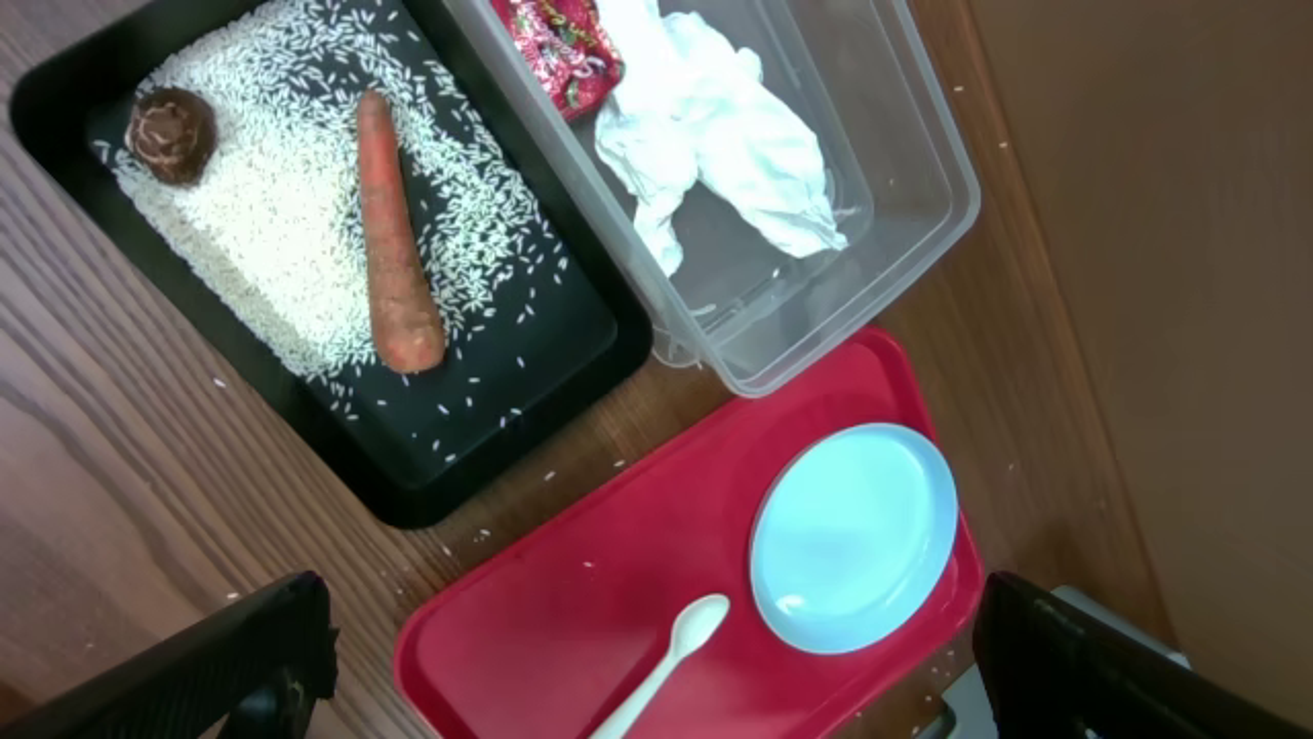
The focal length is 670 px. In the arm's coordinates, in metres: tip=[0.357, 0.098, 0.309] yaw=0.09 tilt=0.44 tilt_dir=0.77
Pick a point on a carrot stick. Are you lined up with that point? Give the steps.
Carrot stick: at (407, 335)
Where the gripper would land: (470, 331)
Offset right in the picture ≈ -0.034 m
Offset up in the picture ≈ 0.004 m
Picture right, in the arm's axes = (cos(yaw), sin(yaw)) = (cos(0.09), sin(0.09)) = (0.996, 0.090)
Picture up, in the arm's axes = (-sin(yaw), cos(yaw)) = (-0.090, 0.996)
Move = offset right · picture right + offset up · picture up = -0.034 · (0.996, 0.090) + 0.004 · (-0.090, 0.996) = (-0.034, 0.001) m
Goal = tip + move = (0.357, 0.098) + (-0.034, 0.001) = (0.323, 0.099) m
Length of the move = √((-0.034)² + 0.001²) = 0.034 m
Lined up (within 0.02 m)? 0.034 ≥ 0.02, so no
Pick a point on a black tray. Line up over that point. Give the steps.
Black tray: at (585, 345)
Where the gripper would land: (470, 331)
Offset right in the picture ≈ 0.069 m
Offset up in the picture ≈ -0.011 m
Picture right, in the arm's axes = (cos(yaw), sin(yaw)) = (cos(0.09), sin(0.09)) = (0.996, 0.090)
Picture up, in the arm's axes = (-sin(yaw), cos(yaw)) = (-0.090, 0.996)
Move = offset right · picture right + offset up · picture up = 0.069 · (0.996, 0.090) + (-0.011) · (-0.090, 0.996) = (0.070, -0.005) m
Goal = tip + move = (0.357, 0.098) + (0.070, -0.005) = (0.427, 0.093) m
Length of the move = √(0.070² + (-0.005)²) = 0.070 m
Lined up already (within 0.02 m)? 0.070 ≥ 0.02, so no
